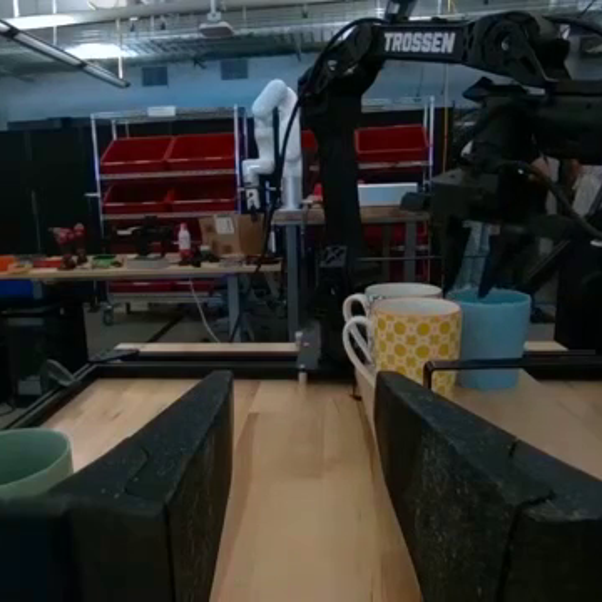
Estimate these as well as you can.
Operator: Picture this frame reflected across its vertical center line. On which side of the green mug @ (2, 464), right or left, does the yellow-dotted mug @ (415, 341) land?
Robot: Left.
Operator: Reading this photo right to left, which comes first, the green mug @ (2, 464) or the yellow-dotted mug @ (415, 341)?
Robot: The yellow-dotted mug.
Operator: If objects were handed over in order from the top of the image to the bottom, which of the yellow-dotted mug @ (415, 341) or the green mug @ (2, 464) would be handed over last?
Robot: The green mug.
